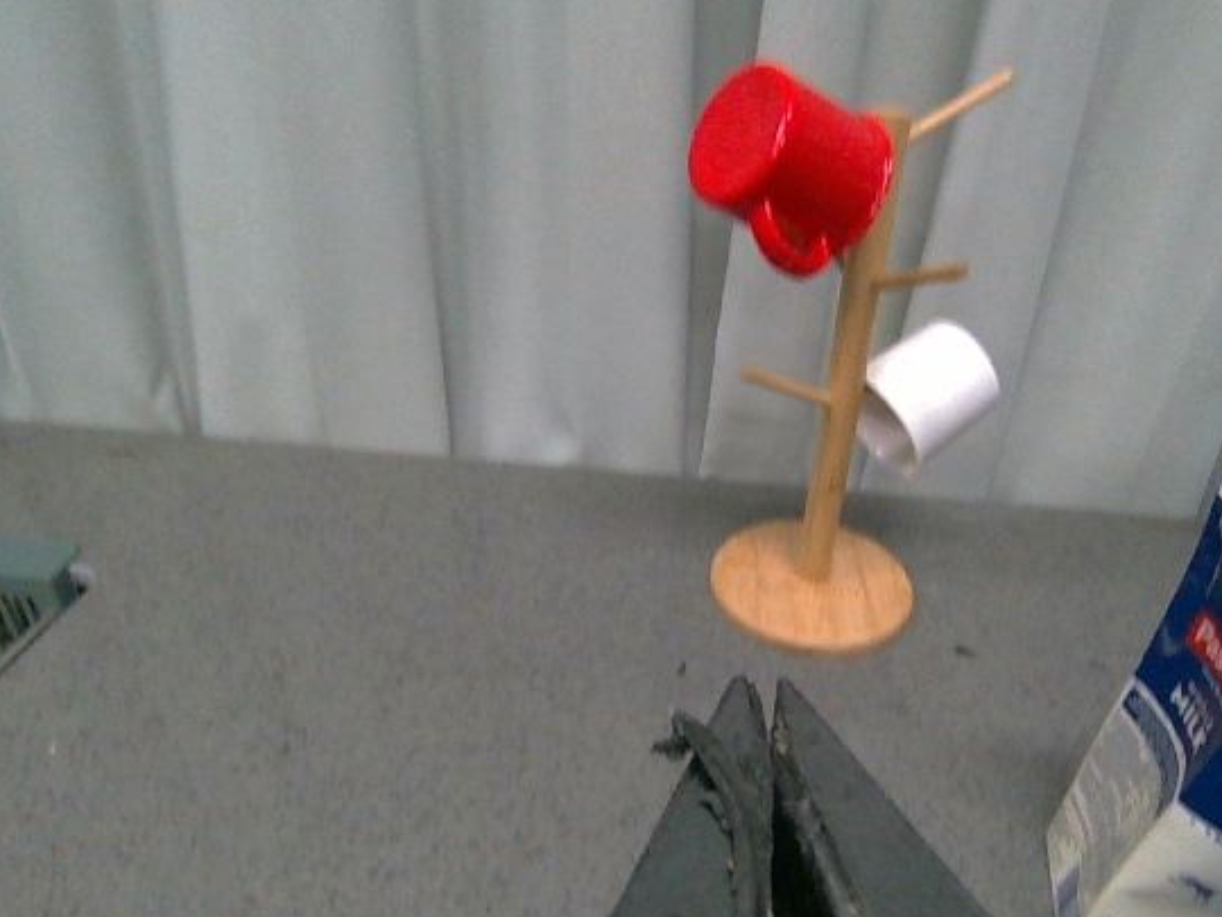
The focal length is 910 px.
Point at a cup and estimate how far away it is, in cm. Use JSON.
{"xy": [926, 390], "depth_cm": 51.0}
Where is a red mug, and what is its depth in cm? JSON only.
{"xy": [799, 164], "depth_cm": 39.4}
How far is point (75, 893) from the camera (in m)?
0.38
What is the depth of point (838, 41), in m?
0.55
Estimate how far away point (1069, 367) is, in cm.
65.7
